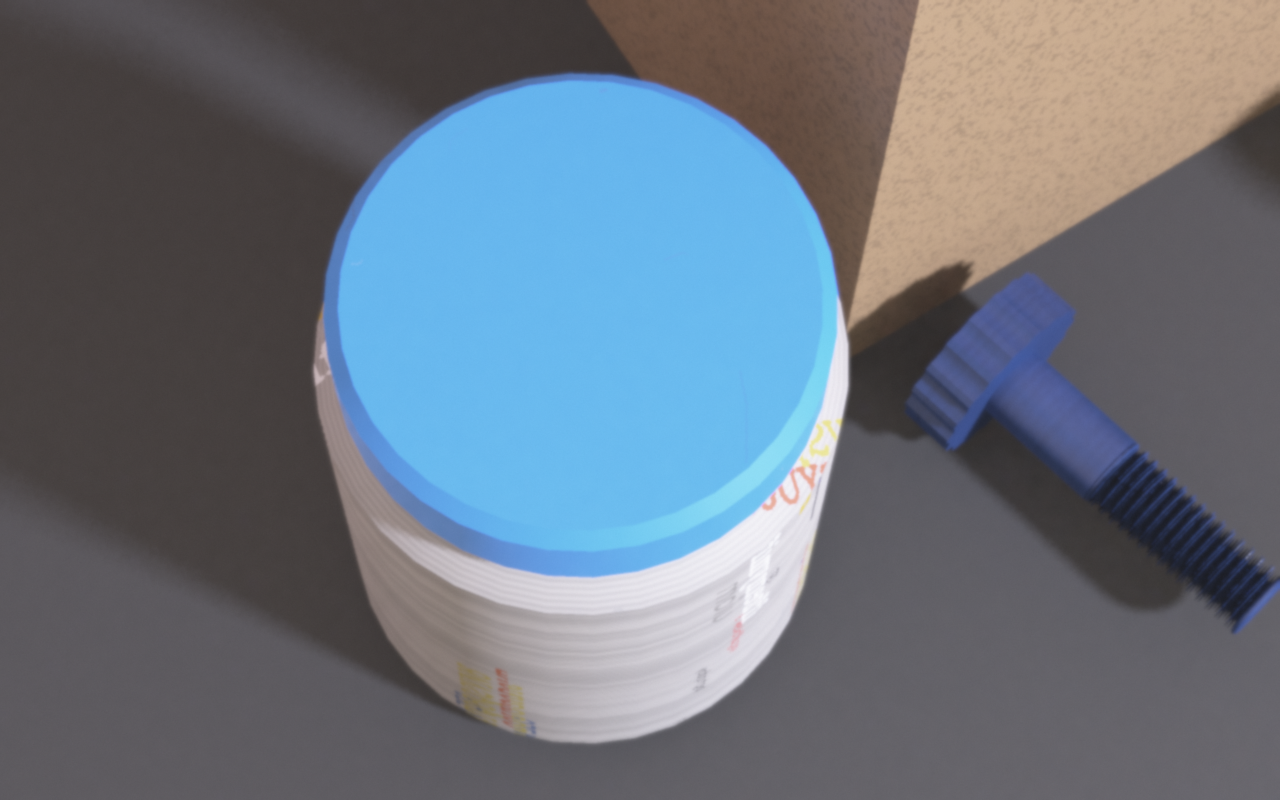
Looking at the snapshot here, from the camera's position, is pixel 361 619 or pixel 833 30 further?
pixel 361 619

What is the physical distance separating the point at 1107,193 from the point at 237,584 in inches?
5.90

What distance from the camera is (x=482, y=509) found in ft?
1.139

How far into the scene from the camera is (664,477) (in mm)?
349

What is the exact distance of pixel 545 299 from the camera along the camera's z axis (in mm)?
357

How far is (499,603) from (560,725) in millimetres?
59

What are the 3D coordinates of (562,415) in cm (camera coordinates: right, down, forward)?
(-0.9, 0.2, 35.1)

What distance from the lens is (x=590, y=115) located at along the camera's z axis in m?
0.365

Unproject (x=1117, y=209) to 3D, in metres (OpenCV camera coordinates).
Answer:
(0.077, -0.031, 0.466)

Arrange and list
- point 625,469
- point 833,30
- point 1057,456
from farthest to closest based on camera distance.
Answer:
point 1057,456
point 833,30
point 625,469

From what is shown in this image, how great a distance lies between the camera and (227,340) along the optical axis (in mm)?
456

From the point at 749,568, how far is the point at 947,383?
7.0cm

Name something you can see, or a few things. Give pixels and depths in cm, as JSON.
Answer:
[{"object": "bolt", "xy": [1078, 442], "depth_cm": 43.1}]

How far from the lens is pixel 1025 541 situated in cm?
44.6

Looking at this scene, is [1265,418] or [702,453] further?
[1265,418]

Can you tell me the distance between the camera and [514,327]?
355mm

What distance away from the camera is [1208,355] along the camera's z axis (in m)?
0.457
